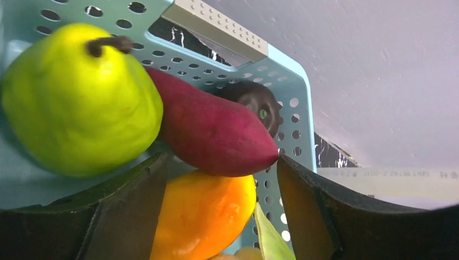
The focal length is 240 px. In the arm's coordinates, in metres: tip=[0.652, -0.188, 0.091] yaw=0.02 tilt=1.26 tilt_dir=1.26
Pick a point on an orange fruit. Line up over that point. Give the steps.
Orange fruit: at (209, 201)
Going straight down, the gripper lands at: (221, 160)
Gap right in the image ≈ 0.000 m
Gap up in the image ≈ -0.025 m
Image right, in the arm's axes = (cos(yaw), sin(yaw)) = (cos(0.02), sin(0.02)) = (1.000, 0.020)
Image up, in the arm's axes = (-sin(yaw), cos(yaw)) = (-0.020, 1.000)
Move = gap right × image right + gap up × image up = 0.000 × (1.000, 0.020) + (-0.025) × (-0.020, 1.000) = (0.001, -0.025) m
Target = tip + move = (0.652, -0.188) + (0.001, -0.025) = (0.653, -0.213) m
Length of the move = √(0.001² + (-0.025)²) = 0.025 m
Lined up to begin with (within 0.02 m)? 0.025 ≥ 0.02, so no
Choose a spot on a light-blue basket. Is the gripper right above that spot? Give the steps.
Light-blue basket: at (31, 186)
Going straight down, the gripper lands at: (221, 160)
Gap right in the image ≈ -0.085 m
Gap up in the image ≈ -0.017 m
Image right, in the arm's axes = (cos(yaw), sin(yaw)) = (cos(0.02), sin(0.02)) = (1.000, 0.020)
Image up, in the arm's axes = (-sin(yaw), cos(yaw)) = (-0.020, 1.000)
Move = gap right × image right + gap up × image up = -0.085 × (1.000, 0.020) + (-0.017) × (-0.020, 1.000) = (-0.085, -0.019) m
Target = tip + move = (0.652, -0.188) + (-0.085, -0.019) = (0.567, -0.207) m
Length of the move = √((-0.085)² + (-0.019)²) = 0.087 m
Lined up (within 0.02 m)? 0.087 ≥ 0.02, so no
